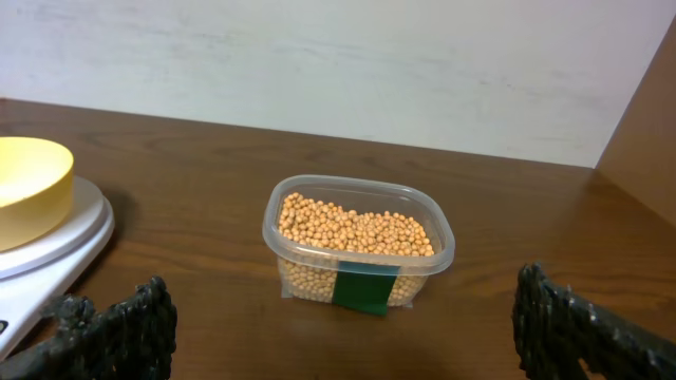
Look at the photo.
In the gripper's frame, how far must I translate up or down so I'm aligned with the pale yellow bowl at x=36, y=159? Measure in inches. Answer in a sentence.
The up/down move of the end effector in its own frame that lines it up with the pale yellow bowl at x=36, y=159 is 1.2 in down.

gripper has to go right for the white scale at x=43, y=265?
No

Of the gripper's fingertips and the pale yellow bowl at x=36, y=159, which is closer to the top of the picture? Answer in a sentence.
The pale yellow bowl at x=36, y=159 is closer to the top edge than the gripper's fingertips.

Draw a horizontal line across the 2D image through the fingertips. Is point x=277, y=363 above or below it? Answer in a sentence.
Point x=277, y=363 appears below the fingertips in the 2D image.

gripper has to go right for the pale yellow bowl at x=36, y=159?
No

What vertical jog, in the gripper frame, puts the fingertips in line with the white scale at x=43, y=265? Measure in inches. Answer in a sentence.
In the gripper's own frame, the vertical correction needed to align with the white scale at x=43, y=265 is 3.6 in down.

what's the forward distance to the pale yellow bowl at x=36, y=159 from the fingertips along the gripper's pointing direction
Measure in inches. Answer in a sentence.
The forward offset of the pale yellow bowl at x=36, y=159 from the gripper's fingertips along the gripper's pointing direction is 8.3 in.

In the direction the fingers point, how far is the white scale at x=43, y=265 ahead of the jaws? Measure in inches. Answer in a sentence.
Measured along the approach axis, the fingertips are short of the white scale at x=43, y=265 by 5.5 in.

